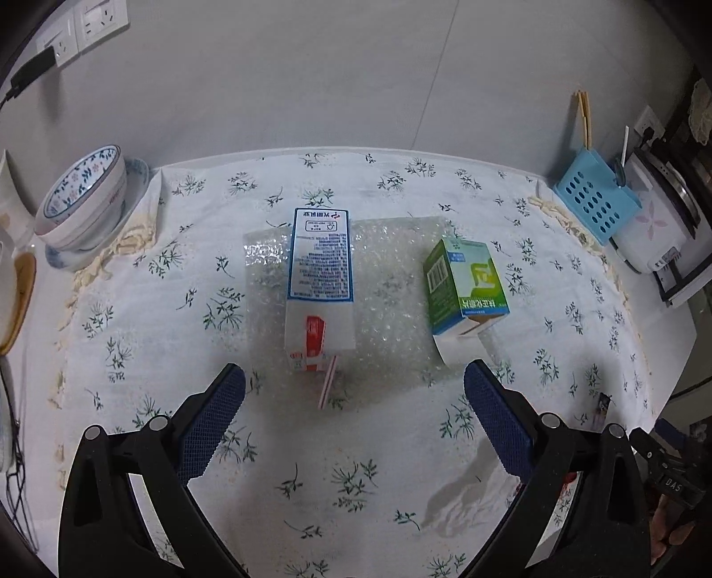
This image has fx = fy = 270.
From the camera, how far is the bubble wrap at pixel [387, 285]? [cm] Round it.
It's roughly 26 cm from the lens.
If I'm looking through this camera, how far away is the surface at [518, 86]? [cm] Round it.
That's 27 cm.
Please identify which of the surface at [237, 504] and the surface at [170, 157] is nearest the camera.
The surface at [237, 504] is the nearer one.
